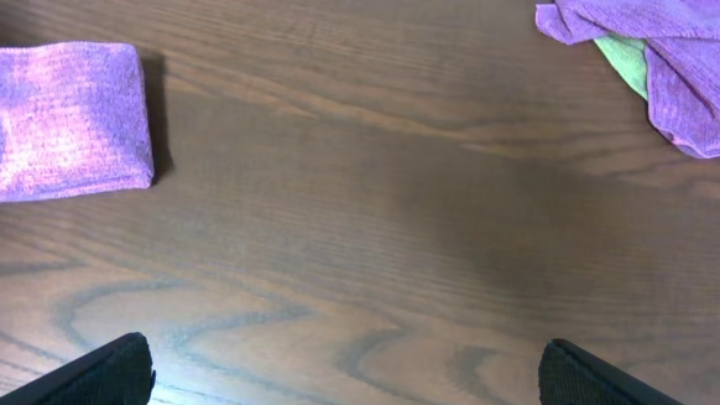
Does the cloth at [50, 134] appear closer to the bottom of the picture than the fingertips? No.
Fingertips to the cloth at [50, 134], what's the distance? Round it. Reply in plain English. From the fingertips, the distance to the cloth at [50, 134] comes to 13in.
